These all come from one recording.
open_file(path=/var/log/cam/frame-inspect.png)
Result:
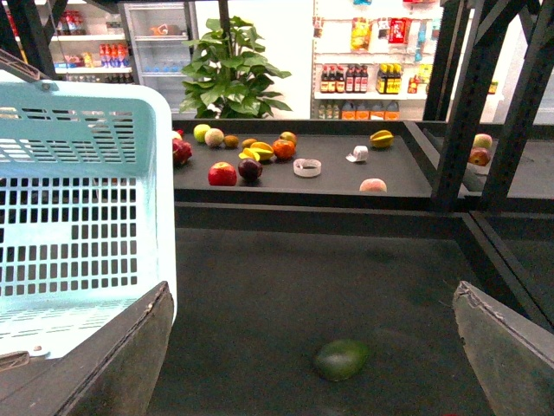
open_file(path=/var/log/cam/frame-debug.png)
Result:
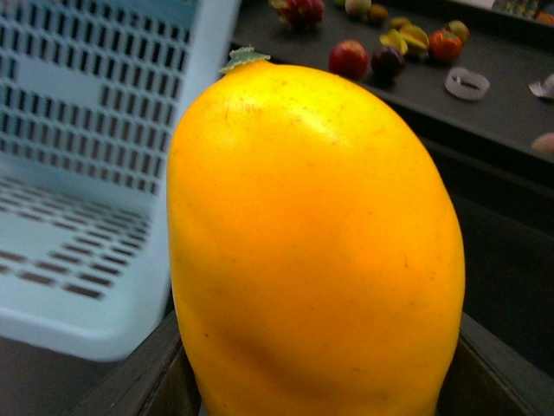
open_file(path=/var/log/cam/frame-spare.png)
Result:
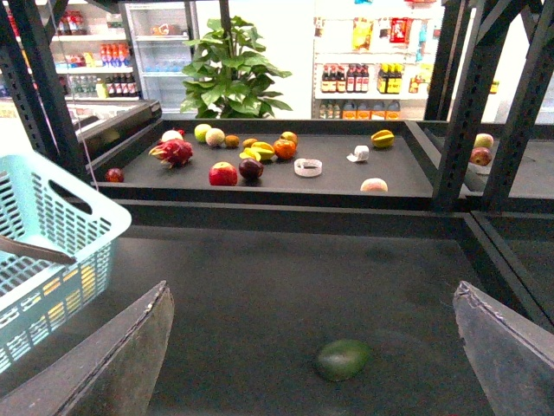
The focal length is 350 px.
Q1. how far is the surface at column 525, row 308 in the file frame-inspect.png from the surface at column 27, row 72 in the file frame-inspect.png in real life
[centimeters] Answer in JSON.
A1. {"value_cm": 77.0}

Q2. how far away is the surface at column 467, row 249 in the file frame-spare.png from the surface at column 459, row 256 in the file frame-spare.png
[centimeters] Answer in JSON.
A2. {"value_cm": 2.5}

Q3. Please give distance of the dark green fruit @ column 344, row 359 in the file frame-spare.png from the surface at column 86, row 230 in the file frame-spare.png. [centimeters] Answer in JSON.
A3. {"value_cm": 46.9}

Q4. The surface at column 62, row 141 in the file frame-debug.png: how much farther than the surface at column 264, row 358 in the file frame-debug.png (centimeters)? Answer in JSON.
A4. {"value_cm": 30.2}

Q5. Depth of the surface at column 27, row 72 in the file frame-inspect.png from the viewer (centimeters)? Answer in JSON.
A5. {"value_cm": 32.4}

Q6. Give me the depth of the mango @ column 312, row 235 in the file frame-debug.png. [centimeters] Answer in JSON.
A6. {"value_cm": 5.7}

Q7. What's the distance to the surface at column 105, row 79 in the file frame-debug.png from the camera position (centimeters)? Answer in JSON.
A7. {"value_cm": 34.7}

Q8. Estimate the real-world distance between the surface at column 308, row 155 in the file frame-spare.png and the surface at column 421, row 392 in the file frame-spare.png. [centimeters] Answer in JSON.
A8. {"value_cm": 97.4}

